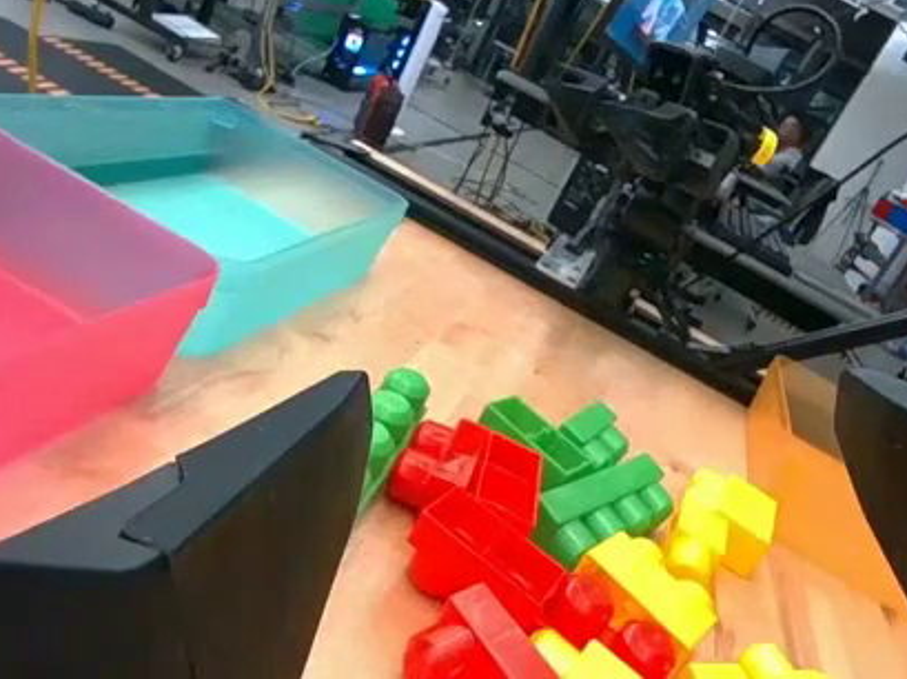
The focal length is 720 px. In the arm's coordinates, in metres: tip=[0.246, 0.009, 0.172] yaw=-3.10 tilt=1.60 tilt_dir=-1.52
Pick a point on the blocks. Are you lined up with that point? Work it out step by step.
Blocks: pixel (526, 513)
Where the gripper would land if lowered vertically: below the picture
Offset right in the picture ≈ 0.062 m
Offset up in the picture ≈ 0.197 m
Picture right, in the arm's axes = (cos(yaw), sin(yaw)) = (cos(-3.10), sin(-3.10)) = (-0.999, -0.042)
Picture up, in the arm's axes = (-sin(yaw), cos(yaw)) = (0.042, -0.999)
Move = offset right * picture right + offset up * picture up = 0.062 * (-0.999, -0.042) + 0.197 * (0.042, -0.999) = (-0.054, -0.199) m
Target = tip + move = (0.246, 0.009) + (-0.054, -0.199) = (0.192, -0.190) m
Distance to move = sqrt((-0.054)^2 + (-0.199)^2) = 0.206 m
Lined up (within 0.02 m)? 0.206 >= 0.02, so no
